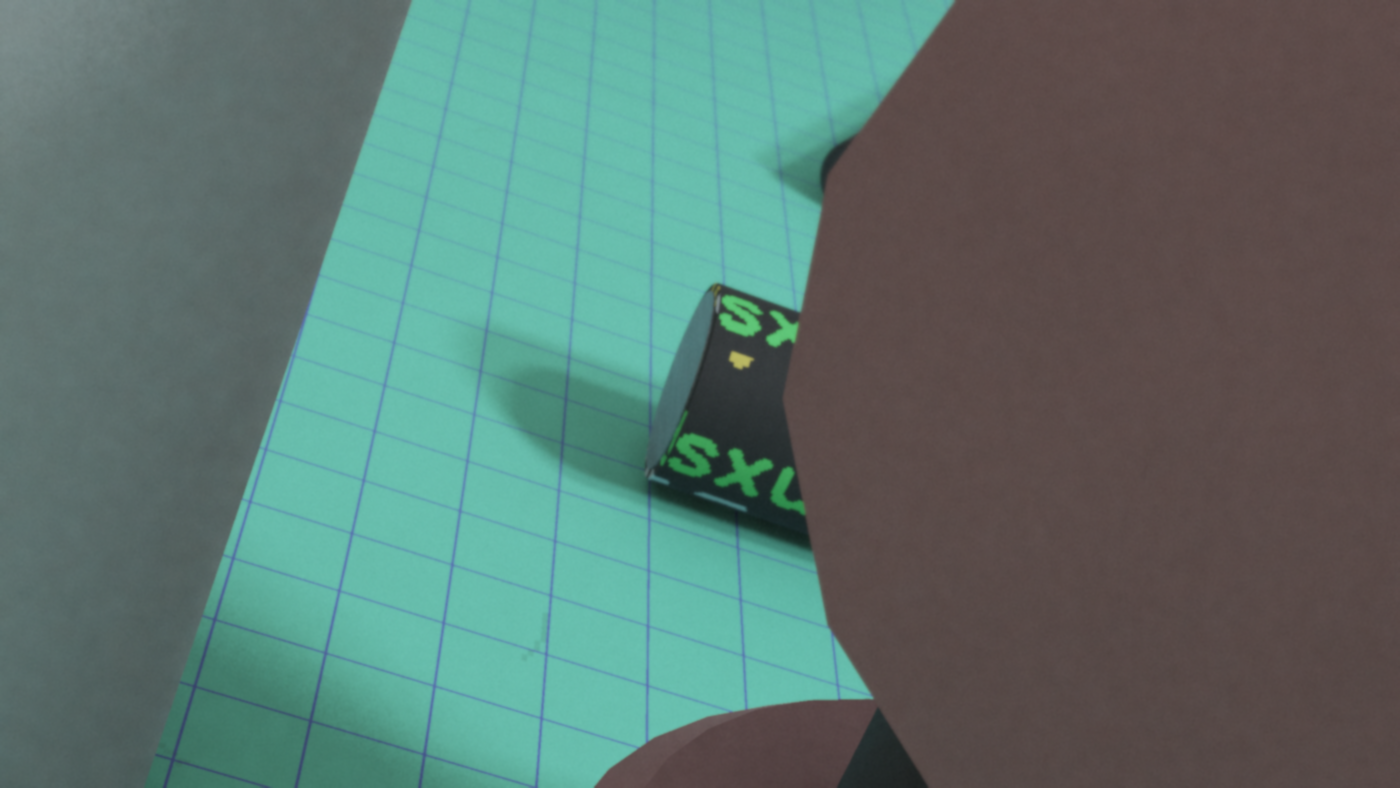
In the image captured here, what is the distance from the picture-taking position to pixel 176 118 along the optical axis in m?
0.157

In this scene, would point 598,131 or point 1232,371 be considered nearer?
point 1232,371

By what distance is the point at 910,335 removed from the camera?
136 mm

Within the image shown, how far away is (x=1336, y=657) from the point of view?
125mm

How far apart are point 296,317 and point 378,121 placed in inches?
7.04

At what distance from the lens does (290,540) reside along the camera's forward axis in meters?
0.257

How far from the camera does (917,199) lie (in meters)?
0.134

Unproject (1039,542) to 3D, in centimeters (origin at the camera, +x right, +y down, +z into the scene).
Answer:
(1.9, 0.8, 13.3)

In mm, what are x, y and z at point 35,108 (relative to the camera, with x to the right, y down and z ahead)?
(-42, -18, 151)

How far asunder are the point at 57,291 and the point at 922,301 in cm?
6.1

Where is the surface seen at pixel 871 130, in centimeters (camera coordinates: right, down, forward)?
(1.0, -1.5, 13.5)

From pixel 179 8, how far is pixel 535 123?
23.3 cm

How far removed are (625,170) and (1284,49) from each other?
26.5 cm

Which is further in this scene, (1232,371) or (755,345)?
(755,345)

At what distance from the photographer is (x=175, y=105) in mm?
156

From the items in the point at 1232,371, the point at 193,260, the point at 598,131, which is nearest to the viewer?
the point at 1232,371

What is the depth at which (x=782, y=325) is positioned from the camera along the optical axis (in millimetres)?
288

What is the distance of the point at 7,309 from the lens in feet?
0.520

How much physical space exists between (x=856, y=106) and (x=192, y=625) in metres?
0.271

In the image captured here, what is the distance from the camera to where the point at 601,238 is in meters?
0.355

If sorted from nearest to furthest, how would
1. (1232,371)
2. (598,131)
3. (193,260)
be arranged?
(1232,371) < (193,260) < (598,131)

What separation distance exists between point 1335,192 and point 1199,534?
0.066ft

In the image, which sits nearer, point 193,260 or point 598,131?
point 193,260
